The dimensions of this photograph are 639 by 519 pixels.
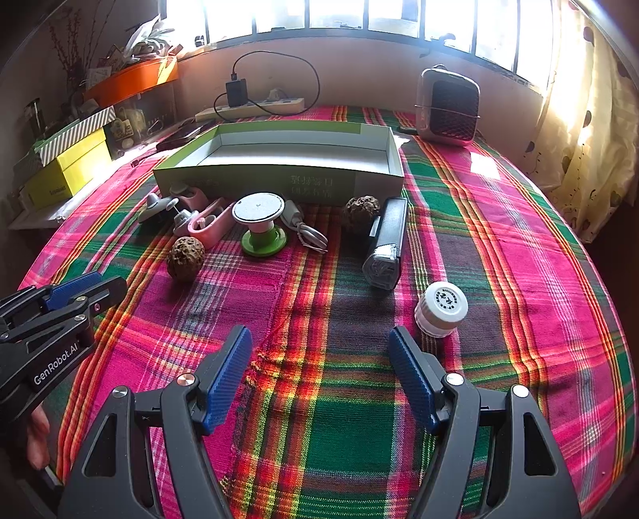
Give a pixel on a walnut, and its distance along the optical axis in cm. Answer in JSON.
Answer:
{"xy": [185, 259], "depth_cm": 13.4}

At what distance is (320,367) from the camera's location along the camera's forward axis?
0.371 feet

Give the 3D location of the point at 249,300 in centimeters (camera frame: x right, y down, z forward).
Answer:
(-4.0, 1.9, 13.9)

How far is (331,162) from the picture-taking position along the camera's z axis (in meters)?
0.257

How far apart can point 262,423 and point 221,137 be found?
0.355 meters

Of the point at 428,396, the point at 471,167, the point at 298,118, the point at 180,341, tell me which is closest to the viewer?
the point at 428,396

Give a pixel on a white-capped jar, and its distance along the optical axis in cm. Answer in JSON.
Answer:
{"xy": [441, 309], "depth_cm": 11.2}

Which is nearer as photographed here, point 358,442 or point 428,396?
point 428,396

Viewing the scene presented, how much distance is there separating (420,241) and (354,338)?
96 millimetres

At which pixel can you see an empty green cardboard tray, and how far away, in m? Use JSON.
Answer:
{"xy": [279, 181], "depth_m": 0.190}

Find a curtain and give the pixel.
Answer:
(591, 151)

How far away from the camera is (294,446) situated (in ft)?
0.283

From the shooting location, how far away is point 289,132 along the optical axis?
0.290m

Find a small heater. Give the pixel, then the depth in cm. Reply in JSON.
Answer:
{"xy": [447, 105], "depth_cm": 28.5}

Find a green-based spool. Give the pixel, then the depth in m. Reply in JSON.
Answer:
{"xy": [261, 227], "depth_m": 0.151}

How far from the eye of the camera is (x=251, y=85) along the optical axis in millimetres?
497

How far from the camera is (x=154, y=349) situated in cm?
11.4

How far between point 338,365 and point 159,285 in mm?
130

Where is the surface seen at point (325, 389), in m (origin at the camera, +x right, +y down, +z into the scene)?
(0.004, 0.057, 0.105)

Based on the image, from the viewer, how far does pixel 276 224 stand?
179mm

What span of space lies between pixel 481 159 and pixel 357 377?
407mm

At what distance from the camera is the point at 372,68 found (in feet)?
1.430
